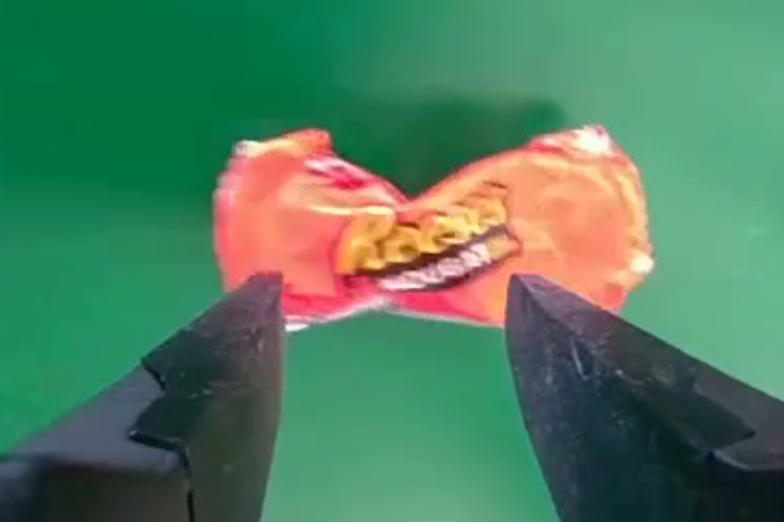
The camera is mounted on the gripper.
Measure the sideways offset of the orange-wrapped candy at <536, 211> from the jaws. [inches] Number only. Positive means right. 0.9
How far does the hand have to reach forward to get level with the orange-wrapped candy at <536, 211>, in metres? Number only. 0.017
